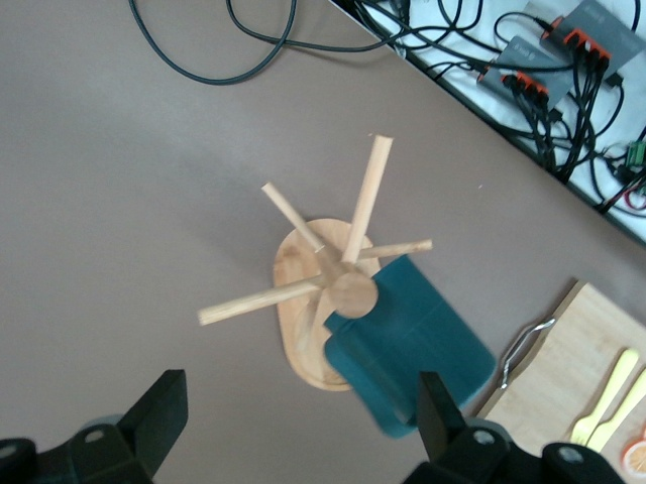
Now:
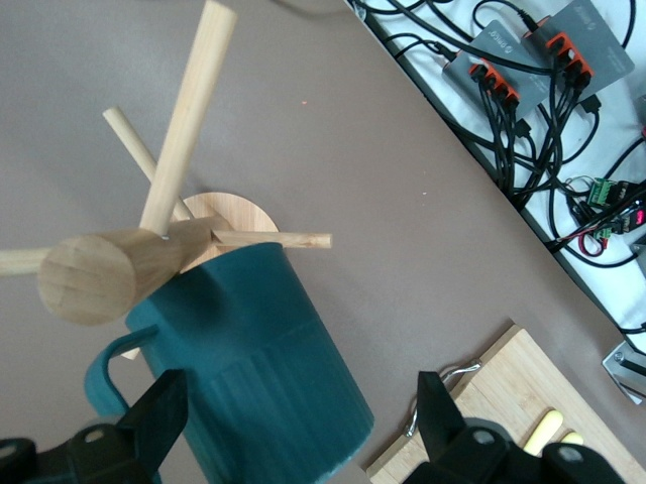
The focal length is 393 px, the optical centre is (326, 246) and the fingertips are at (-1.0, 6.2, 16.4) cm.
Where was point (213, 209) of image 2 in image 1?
[317, 233]
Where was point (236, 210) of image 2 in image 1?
[334, 230]
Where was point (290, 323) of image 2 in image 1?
[429, 306]
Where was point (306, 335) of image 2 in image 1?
[439, 312]
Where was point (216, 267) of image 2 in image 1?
[383, 277]
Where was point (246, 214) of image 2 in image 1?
[343, 232]
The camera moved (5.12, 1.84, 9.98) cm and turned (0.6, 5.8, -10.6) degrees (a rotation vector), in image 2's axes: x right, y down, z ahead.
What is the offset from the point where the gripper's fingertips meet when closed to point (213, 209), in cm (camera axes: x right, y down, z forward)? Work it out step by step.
Match in image 1: (317, 233)
Lens distortion: small
With the camera's turn undone = (317, 233) rotated by (-0.6, -5.8, 10.6) degrees = (279, 232)
Parallax in x = 279 − 213 = 66 px
Pixels from centre = 279 − 326 = -47 px
Depth = (focal length × move right − pixels from centre × move ahead) / parallax = (393 × 5.12 − (-47) × 9.98) / 66 = (2012.16 − (-469.06)) / 66 = 2481.22 / 66 = 37.6 cm
Right of the camera = (x − centre x) × depth / focal length = (213 − 326) × 37.6 / 393 = -10.8 cm
Down from the camera = (y − centre y) × depth / focal length = (209 − 246) × 37.6 / 393 = -3.5 cm
Offset = (right, down, depth) − fingertips = (-10.8, -3.5, 37.6) − (-1.0, 6.2, 16.4) = (-9.8, -9.7, 21.2) cm
Between the fingers? no
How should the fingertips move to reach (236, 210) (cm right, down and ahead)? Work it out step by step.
Match in image 1: (334, 230)
Lens distortion: small
With the camera's turn undone = (334, 230) rotated by (-0.6, -5.8, 10.6) degrees = (297, 232)
Parallax in x = 297 − 236 = 61 px
Pixels from centre = 297 − 326 = -29 px
Depth = (focal length × move right − pixels from centre × move ahead) / parallax = (393 × 5.12 − (-29) × 9.98) / 61 = (2012.16 − (-289.42)) / 61 = 2301.58 / 61 = 37.7 cm
Right of the camera = (x − centre x) × depth / focal length = (236 − 326) × 37.7 / 393 = -8.6 cm
Down from the camera = (y − centre y) × depth / focal length = (210 − 246) × 37.7 / 393 = -3.5 cm
Offset = (right, down, depth) − fingertips = (-8.6, -3.5, 37.7) − (-1.0, 6.2, 16.4) = (-7.6, -9.7, 21.3) cm
Between the fingers? no
